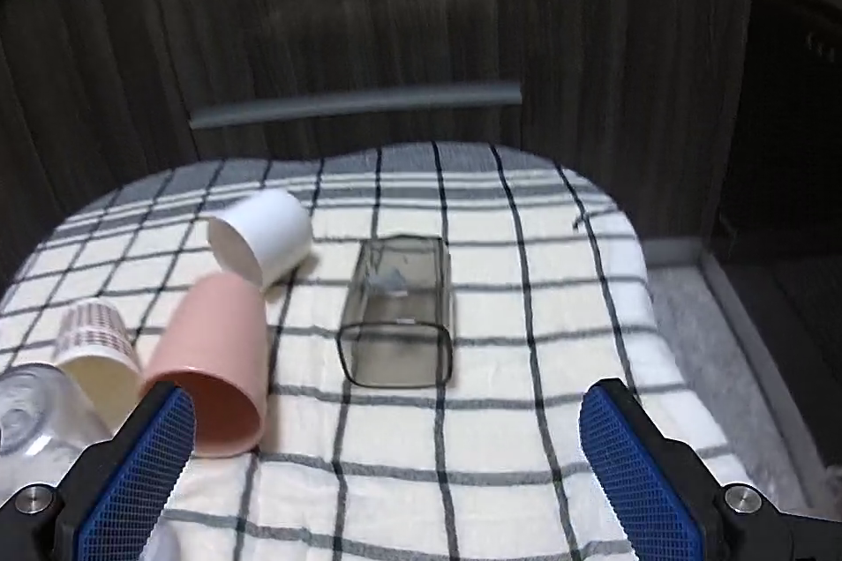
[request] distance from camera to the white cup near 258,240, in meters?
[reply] It's 0.379 m away.
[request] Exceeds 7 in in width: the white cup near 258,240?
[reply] no
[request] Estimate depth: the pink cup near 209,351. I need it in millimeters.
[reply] 272 mm from the camera.
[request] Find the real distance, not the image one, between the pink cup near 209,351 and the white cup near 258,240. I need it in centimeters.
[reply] My estimate is 12.2 cm.
